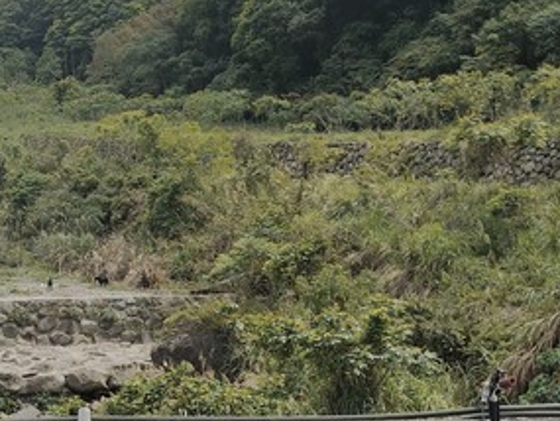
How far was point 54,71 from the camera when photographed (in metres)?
68.3

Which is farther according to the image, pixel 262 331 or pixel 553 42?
pixel 553 42

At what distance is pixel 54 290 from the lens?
19367mm

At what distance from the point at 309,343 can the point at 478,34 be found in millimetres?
31508

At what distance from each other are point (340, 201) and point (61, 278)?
23.8 ft

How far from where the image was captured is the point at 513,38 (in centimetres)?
3540

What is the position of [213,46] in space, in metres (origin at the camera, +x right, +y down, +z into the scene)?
(-3.99, -9.64, 56.02)

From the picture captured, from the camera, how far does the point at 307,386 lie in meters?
8.78

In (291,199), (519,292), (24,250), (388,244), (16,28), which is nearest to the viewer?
(519,292)

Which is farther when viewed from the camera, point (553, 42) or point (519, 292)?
point (553, 42)

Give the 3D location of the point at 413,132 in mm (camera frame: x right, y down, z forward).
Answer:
(3510, -2033, 25336)

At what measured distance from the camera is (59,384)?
45.5 feet

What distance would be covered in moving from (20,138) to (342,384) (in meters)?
29.9

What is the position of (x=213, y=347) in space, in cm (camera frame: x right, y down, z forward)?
(-100, 203, 1385)

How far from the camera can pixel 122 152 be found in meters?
27.6

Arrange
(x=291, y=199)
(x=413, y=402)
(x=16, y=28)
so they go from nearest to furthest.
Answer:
1. (x=413, y=402)
2. (x=291, y=199)
3. (x=16, y=28)

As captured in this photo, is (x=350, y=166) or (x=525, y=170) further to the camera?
(x=350, y=166)

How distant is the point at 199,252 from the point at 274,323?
10591mm

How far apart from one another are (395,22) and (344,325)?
40.5 meters

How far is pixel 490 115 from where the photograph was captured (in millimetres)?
24881

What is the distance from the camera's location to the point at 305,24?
4840cm

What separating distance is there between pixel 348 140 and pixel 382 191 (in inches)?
347

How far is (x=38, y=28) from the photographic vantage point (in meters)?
79.5
